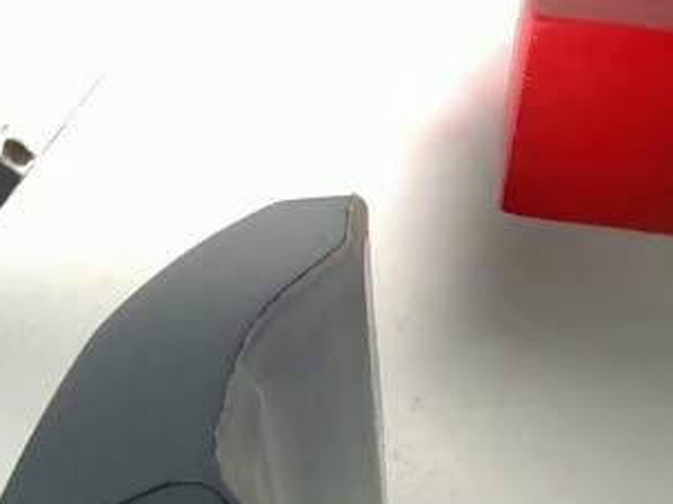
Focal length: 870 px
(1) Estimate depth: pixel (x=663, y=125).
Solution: 15.5 cm
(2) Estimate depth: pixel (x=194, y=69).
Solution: 21.0 cm
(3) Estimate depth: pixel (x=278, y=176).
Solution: 22.2 cm
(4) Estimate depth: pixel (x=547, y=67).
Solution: 15.4 cm
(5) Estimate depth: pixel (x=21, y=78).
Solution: 22.0 cm
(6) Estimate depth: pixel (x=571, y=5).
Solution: 15.6 cm
